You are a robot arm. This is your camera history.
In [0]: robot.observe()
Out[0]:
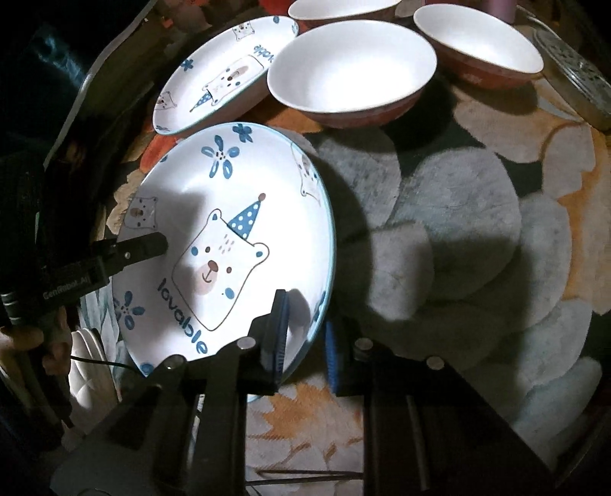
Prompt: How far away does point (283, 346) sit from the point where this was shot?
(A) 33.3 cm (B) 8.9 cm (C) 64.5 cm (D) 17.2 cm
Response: B

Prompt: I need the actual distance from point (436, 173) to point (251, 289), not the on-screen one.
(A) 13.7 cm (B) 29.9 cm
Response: A

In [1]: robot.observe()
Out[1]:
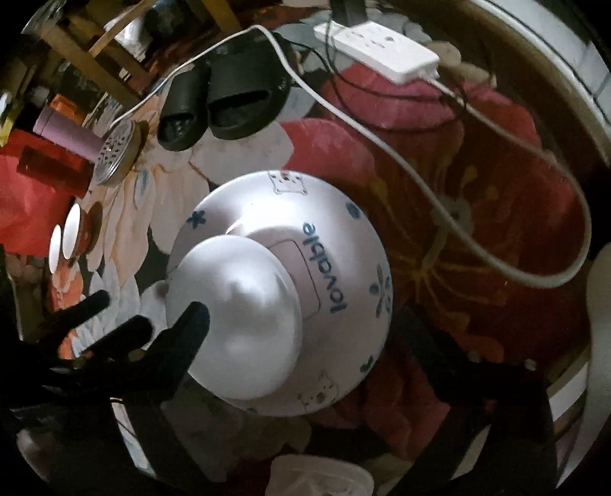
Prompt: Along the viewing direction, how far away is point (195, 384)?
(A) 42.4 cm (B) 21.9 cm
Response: B

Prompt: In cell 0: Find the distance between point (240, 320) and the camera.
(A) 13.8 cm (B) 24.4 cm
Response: A

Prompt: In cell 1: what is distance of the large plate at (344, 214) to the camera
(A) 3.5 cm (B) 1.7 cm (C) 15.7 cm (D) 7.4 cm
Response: C

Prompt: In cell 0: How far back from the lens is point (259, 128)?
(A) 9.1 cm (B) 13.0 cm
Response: B

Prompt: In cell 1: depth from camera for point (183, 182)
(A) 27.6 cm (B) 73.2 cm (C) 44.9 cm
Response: A

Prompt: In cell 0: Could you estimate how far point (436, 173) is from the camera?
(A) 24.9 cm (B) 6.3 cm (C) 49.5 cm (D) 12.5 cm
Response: D

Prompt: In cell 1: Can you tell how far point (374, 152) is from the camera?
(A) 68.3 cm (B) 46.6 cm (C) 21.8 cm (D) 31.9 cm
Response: C

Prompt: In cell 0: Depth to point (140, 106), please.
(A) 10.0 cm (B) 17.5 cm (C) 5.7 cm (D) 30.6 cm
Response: D

